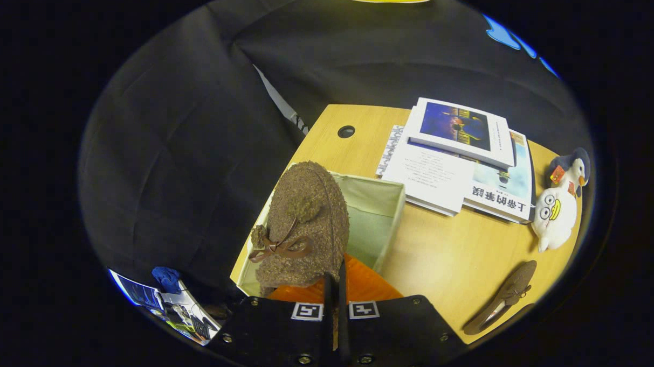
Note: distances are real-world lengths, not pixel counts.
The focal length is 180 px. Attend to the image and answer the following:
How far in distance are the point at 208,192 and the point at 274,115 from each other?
0.548 meters

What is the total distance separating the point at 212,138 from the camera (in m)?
0.640

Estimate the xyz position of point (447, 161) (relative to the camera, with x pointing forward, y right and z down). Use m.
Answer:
(0.286, 0.233, -0.051)

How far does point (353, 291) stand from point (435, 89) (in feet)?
1.939

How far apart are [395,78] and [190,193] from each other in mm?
954

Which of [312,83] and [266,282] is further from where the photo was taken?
[312,83]

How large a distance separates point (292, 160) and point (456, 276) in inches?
23.36

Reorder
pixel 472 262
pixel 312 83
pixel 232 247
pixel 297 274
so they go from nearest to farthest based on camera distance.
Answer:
pixel 297 274 → pixel 472 262 → pixel 312 83 → pixel 232 247

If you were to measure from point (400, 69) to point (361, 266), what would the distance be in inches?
22.49

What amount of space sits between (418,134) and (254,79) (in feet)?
2.510

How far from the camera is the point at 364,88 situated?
0.528 m

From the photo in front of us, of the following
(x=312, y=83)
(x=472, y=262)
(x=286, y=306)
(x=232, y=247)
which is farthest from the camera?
(x=232, y=247)

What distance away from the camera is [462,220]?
0.281 meters

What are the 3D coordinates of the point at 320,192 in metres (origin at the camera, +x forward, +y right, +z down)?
(0.136, -0.005, 0.008)

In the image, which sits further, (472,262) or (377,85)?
(377,85)

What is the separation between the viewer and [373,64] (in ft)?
1.358

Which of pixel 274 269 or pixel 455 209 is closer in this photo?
pixel 274 269

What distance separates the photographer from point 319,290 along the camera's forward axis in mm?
85

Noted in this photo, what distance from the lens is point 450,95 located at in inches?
14.63

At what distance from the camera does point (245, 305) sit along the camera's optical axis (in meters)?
0.057

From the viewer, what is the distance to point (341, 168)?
0.479m

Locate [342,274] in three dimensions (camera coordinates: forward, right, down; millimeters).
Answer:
(100, 9, 67)

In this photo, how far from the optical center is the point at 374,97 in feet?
1.780
